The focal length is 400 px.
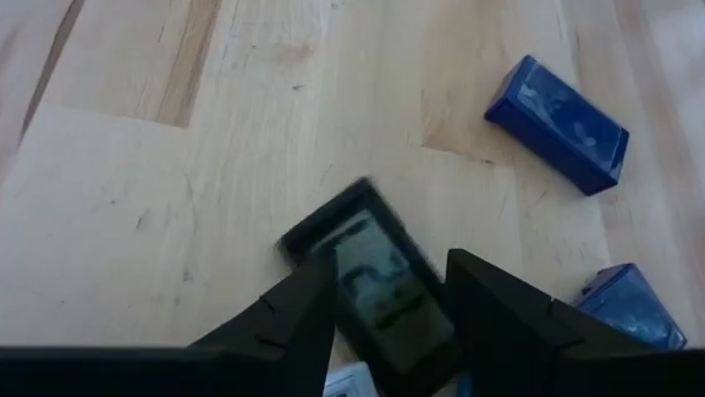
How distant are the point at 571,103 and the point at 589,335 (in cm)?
14.1

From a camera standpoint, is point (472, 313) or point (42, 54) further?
point (42, 54)

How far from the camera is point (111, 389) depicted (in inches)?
1.42

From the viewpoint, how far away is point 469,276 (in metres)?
0.09

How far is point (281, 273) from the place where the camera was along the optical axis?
0.415ft

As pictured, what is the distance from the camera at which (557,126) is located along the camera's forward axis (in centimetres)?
16.4

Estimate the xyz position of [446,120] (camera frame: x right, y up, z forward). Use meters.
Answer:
(0.040, 0.033, 0.168)

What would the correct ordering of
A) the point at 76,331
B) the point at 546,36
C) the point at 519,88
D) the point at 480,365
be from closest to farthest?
1. the point at 480,365
2. the point at 76,331
3. the point at 519,88
4. the point at 546,36

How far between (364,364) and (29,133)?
12.1 centimetres

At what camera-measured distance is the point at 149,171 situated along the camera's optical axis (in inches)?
4.94

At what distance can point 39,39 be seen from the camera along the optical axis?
130 millimetres

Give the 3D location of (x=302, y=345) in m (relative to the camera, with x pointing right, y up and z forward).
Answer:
(-0.008, -0.025, 0.067)

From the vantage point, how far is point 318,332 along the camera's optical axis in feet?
0.26

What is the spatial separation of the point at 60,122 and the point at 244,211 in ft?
0.20

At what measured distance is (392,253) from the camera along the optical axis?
0.424ft

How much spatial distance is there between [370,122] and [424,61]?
0.04 metres

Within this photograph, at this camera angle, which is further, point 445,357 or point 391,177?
point 391,177

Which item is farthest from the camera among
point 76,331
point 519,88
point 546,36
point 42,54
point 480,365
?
point 546,36

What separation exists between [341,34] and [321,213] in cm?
8.3

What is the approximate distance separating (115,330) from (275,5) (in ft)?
0.43

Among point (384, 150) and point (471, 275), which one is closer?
point (471, 275)

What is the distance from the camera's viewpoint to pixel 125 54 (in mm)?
136

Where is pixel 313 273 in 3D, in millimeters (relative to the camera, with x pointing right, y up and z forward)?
(-9, -16, 88)
